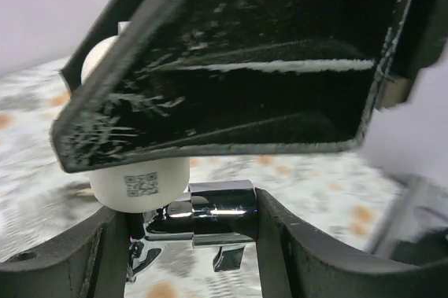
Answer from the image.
(1) If the wrist camera rolled 180 degrees about its lens axis, on which side of the small chrome faucet at [216, 214] would the white plastic cylinder at [144, 186] appear, right or left?
Solution: right
(2) If you reflected this image in a mirror held along its side edge, would the reflection show the small chrome faucet at [216, 214] to the left or right of the white plastic cylinder at [144, 186]?
Solution: left
